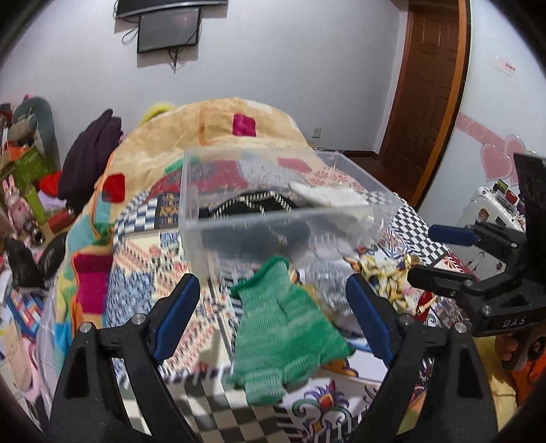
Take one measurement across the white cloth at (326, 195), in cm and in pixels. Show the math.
Real span: about 10.1 cm
Endpoints: (295, 193), (366, 199)
Apparent span = sqrt((366 - 295)^2 + (199 - 193)^2) = 71 px
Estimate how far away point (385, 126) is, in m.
1.941
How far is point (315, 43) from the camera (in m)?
1.185
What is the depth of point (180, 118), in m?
0.595
